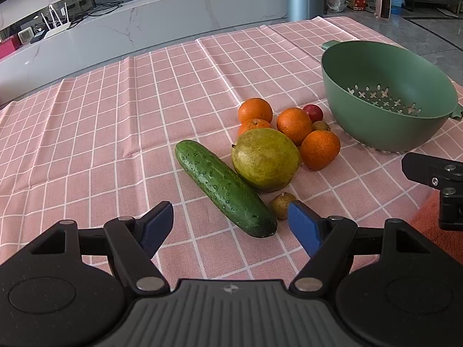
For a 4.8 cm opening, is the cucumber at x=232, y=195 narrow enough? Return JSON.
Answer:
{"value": true}
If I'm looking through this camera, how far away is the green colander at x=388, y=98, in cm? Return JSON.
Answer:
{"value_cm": 38.1}
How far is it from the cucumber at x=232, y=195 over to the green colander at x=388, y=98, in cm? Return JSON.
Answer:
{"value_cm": 31.4}
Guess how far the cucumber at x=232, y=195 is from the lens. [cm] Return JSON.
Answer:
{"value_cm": 24.7}
